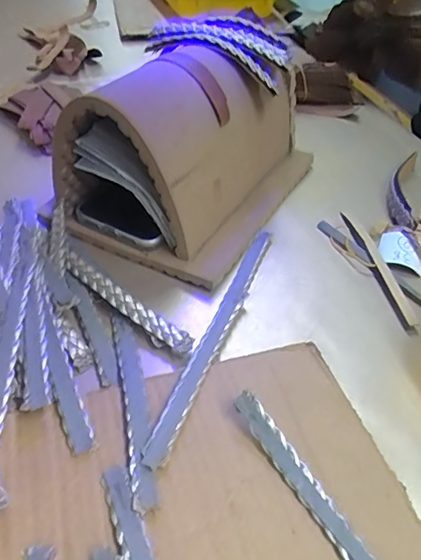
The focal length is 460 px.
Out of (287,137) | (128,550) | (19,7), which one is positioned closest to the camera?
(128,550)

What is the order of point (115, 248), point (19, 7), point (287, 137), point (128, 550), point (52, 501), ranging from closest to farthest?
point (128, 550)
point (52, 501)
point (115, 248)
point (287, 137)
point (19, 7)

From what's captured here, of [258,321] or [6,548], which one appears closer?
[6,548]

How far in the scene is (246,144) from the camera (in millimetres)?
368

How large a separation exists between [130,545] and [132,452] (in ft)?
0.138

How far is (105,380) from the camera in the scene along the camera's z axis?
0.893ft

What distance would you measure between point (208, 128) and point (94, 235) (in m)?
0.118

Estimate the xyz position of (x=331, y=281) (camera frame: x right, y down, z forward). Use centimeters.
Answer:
(9.0, 0.1, 34.4)

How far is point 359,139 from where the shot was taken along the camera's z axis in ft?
1.611

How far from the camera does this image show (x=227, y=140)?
0.348 meters

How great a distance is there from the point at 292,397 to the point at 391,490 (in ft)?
0.220

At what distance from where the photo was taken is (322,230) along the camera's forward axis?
1.261 ft

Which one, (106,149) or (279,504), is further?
(106,149)

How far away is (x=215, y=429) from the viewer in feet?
0.823

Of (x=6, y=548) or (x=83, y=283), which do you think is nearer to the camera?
(x=6, y=548)

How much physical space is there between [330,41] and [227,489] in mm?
600

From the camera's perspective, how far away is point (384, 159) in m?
0.466

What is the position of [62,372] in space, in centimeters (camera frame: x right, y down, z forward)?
(-8.1, 5.1, 25.7)

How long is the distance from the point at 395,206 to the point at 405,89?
0.754 ft

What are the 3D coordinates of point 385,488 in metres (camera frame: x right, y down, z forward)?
(0.087, 0.105, 0.233)

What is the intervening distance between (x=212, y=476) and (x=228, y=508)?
0.67 inches

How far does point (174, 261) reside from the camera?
33.7 cm

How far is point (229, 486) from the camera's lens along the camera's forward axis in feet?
0.761
